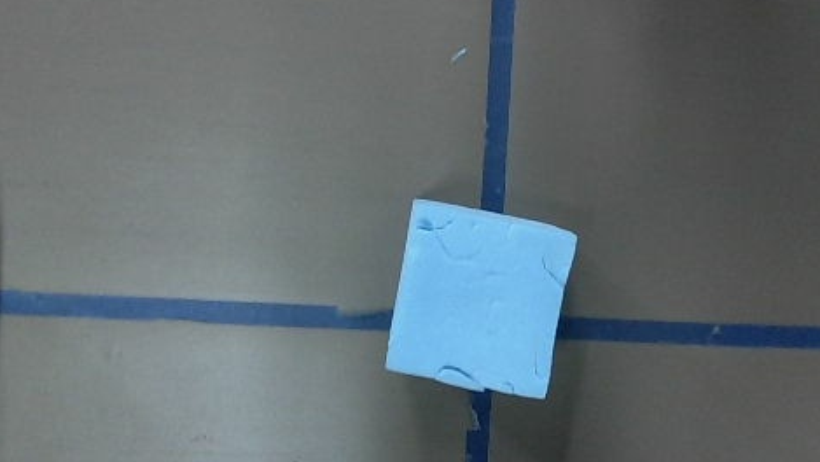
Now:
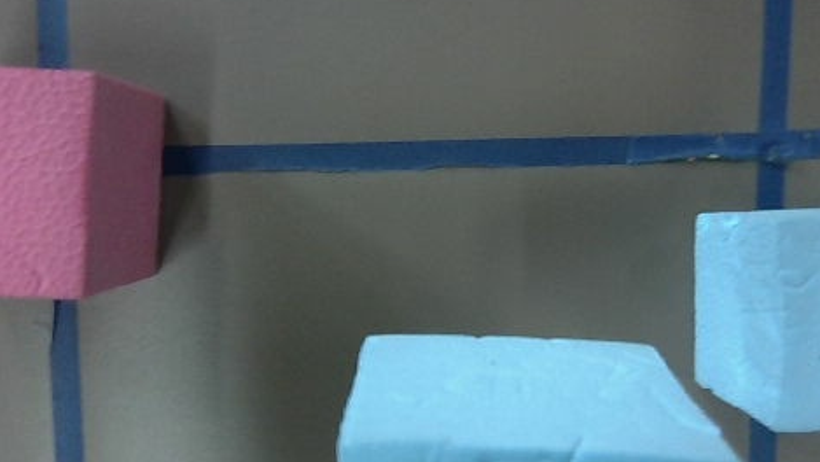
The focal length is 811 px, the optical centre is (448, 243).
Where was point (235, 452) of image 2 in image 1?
[628, 7]
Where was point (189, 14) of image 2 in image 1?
out of view
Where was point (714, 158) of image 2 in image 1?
out of view
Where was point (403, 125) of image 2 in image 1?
out of view
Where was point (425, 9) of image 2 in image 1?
out of view
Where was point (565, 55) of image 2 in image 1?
out of view
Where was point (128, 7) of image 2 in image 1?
out of view
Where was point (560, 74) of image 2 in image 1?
out of view
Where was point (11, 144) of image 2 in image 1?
out of view
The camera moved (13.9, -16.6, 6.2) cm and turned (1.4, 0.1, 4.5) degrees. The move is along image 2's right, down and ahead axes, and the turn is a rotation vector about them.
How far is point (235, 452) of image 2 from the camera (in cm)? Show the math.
In image 1: (628, 7)
Lens distortion: small
Corrected for the turn = (628, 7) rotated by (-1.4, -0.1, -4.5) degrees = (607, 15)
Shift in y = 15 - 452 = -437 px
Pixels from centre = 15 - 243 = -228 px
Depth = (focal length * move down - pixels from centre * move ahead) / shift = (811 * (-16.6) - (-228) * 6.2) / (-437) = (-13462.6 - (-1413.6)) / (-437) = -12049 / (-437) = 27.6 cm
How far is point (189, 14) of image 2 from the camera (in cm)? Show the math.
In image 1: out of view, so can't triangulate
Depth ≈ 26.7 cm
